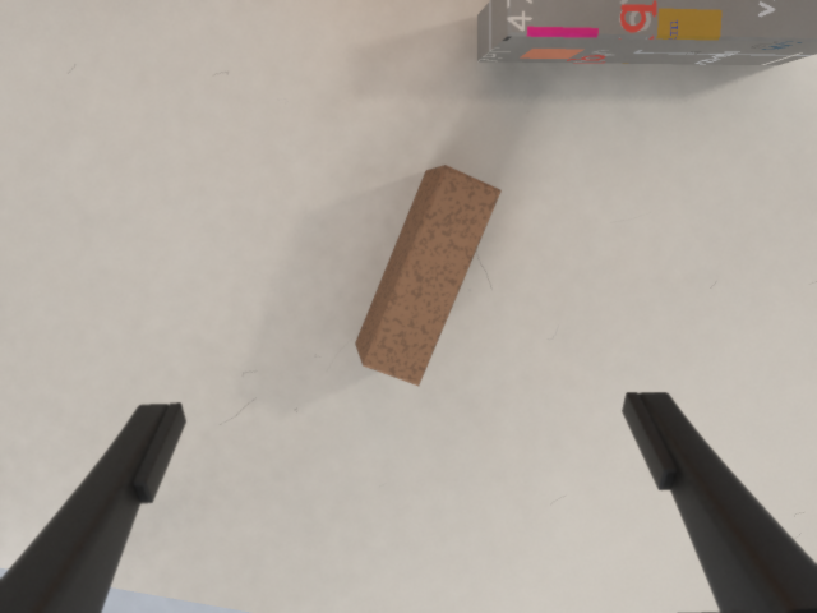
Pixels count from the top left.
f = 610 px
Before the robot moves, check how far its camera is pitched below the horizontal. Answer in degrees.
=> 77 degrees
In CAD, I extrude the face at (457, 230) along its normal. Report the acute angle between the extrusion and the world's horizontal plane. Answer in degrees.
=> 90 degrees
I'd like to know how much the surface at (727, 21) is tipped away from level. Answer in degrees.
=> 0 degrees
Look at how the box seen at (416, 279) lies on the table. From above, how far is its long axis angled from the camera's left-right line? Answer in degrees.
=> 67 degrees
